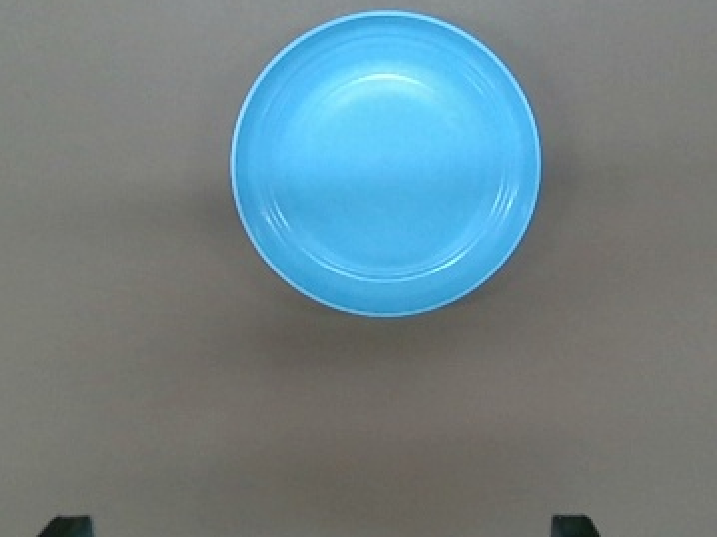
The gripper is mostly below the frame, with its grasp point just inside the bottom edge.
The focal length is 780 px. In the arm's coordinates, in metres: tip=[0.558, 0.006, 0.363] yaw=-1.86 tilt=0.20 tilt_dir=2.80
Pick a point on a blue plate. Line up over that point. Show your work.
Blue plate: at (384, 164)
Where the gripper would land: (362, 179)
Offset right in the image ~ 0.015 m
Offset up in the image ~ 0.011 m
Image right, in the arm's axes = (cos(yaw), sin(yaw)) = (cos(-1.86), sin(-1.86)) = (-0.285, -0.958)
Image up, in the arm's axes = (-sin(yaw), cos(yaw)) = (0.958, -0.285)
Move = offset right * image right + offset up * image up = 0.015 * (-0.285, -0.958) + 0.011 * (0.958, -0.285) = (0.006, -0.018) m
Target = tip + move = (0.558, 0.006) + (0.006, -0.018) = (0.564, -0.012) m
Length of the move = sqrt(0.006**2 + (-0.018)**2) = 0.019 m
Lined up before the move (within 0.02 m)? 0.019 < 0.02, so yes
